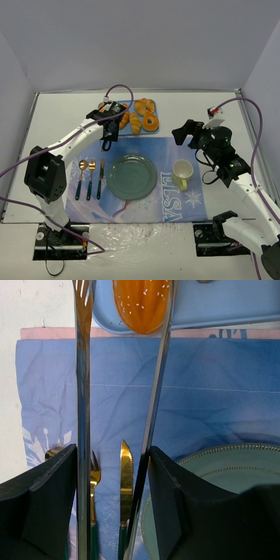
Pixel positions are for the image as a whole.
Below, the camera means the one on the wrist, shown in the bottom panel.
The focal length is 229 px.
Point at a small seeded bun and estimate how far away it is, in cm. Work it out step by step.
Position in the image: (142, 304)
Edge pixels: (116, 307), (166, 307)
Span in the image = 166 - 116 = 50 px
Real span ~ 4.2 cm
Depth = focal length * real span / span in the image = 229 * 4.2 / 50 = 19.2 cm
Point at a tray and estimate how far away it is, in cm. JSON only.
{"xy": [230, 304], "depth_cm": 20.2}
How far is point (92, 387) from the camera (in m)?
0.256
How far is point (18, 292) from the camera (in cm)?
24.8
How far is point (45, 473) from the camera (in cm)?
9.5
